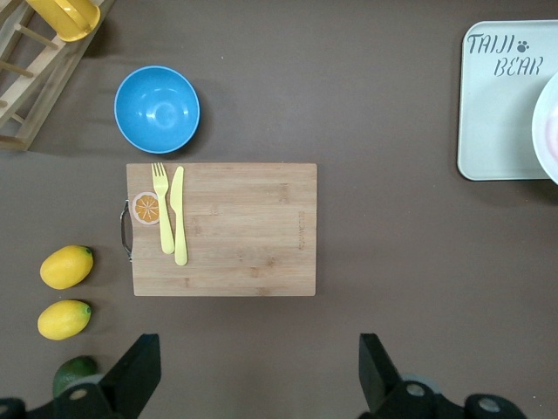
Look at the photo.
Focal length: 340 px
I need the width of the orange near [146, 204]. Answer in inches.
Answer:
1.8 in
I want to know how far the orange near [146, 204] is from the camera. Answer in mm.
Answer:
582 mm
